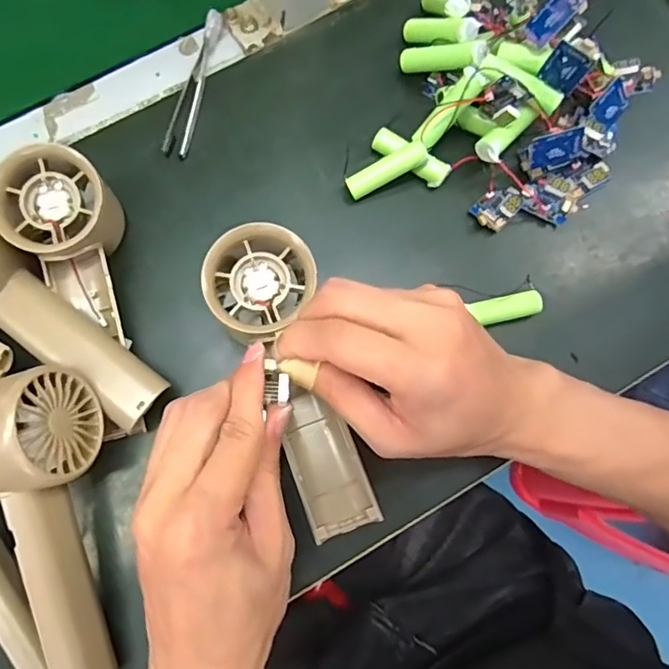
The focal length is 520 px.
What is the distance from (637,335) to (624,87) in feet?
0.484

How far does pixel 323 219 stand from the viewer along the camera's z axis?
1.067 ft

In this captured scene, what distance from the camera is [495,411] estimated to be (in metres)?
0.235

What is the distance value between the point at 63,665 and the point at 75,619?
19mm

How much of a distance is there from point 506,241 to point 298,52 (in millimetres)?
185

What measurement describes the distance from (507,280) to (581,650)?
258 millimetres

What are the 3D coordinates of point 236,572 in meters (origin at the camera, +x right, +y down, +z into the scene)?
(-0.037, 0.089, 0.196)

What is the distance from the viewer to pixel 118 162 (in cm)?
32.3

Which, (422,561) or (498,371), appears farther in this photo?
(422,561)

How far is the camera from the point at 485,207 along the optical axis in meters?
0.323

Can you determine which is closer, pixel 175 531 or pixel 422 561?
pixel 175 531

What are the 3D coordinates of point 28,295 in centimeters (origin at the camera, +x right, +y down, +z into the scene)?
(-16.6, -2.1, 26.9)

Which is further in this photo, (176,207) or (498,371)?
(176,207)

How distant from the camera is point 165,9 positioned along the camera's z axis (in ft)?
1.300

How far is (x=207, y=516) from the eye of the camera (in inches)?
7.49

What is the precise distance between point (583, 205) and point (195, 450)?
273mm

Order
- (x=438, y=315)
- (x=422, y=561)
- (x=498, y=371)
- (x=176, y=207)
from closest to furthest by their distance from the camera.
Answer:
(x=438, y=315) < (x=498, y=371) < (x=176, y=207) < (x=422, y=561)

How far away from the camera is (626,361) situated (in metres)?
0.334

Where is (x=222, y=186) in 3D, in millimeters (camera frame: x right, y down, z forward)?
(-71, -94, 322)

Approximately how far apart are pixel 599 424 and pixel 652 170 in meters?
0.175

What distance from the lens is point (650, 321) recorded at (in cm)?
33.2

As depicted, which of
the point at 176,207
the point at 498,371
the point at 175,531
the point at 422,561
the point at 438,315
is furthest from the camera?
the point at 422,561

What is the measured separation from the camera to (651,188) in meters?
0.340
